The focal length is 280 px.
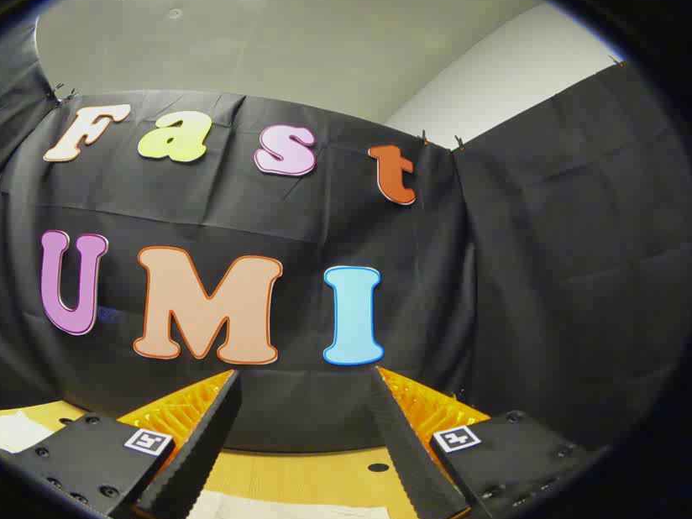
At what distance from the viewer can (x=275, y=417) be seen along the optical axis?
0.544m

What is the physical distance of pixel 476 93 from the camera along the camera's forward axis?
1345 mm

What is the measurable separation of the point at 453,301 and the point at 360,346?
1.304 ft

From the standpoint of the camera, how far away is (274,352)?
0.592m

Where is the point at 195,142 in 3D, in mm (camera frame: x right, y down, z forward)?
(-439, -405, 642)

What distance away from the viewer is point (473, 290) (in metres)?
0.917

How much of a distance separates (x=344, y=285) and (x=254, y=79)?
248.1cm

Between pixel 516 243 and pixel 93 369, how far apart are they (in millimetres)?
1417

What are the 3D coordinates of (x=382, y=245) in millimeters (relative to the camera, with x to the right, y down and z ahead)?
(114, -48, 825)

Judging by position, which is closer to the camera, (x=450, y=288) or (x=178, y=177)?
(x=178, y=177)

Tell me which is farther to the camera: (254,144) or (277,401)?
(254,144)

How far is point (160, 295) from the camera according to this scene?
1.721 feet

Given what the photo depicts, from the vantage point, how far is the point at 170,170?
0.591 metres

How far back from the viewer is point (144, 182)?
55.1 cm

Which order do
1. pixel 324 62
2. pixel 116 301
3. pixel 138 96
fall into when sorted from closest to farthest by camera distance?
1. pixel 116 301
2. pixel 138 96
3. pixel 324 62

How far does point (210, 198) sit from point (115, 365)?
1.908 feet

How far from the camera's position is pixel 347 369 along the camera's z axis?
2.076ft

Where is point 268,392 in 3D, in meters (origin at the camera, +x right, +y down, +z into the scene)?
(-0.176, 0.369, 0.559)

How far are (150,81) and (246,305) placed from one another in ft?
9.134

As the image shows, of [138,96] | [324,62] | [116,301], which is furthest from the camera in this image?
[324,62]

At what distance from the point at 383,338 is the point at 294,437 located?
0.391m

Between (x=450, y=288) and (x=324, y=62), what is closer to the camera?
(x=450, y=288)

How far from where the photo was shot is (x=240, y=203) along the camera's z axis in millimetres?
668
